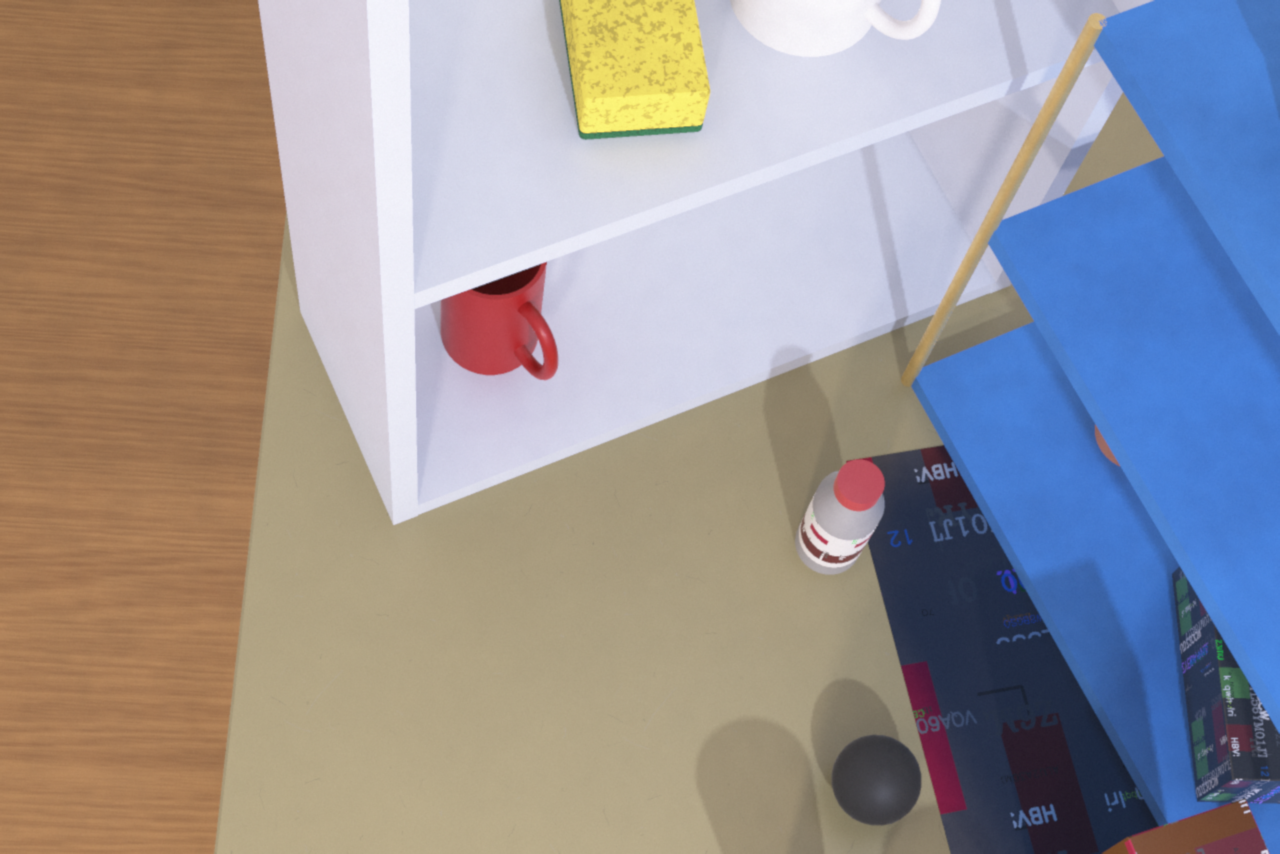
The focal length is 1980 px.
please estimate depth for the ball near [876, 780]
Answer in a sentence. The ball near [876, 780] lies at roughly 1.22 metres from the camera.
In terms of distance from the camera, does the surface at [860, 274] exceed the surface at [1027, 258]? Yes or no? Yes.
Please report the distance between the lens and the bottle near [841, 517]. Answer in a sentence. In camera coordinates, the bottle near [841, 517] has a depth of 1.25 metres.
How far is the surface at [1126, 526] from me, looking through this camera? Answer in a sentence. The image puts the surface at [1126, 526] at a depth of 1.35 metres.
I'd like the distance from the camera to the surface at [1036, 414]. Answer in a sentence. The surface at [1036, 414] appears at a camera distance of 1.38 metres.
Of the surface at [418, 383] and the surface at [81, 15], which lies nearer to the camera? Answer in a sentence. The surface at [418, 383] and the surface at [81, 15] differ in depth, and the closer of them is the surface at [418, 383].
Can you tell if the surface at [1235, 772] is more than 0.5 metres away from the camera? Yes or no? Yes.
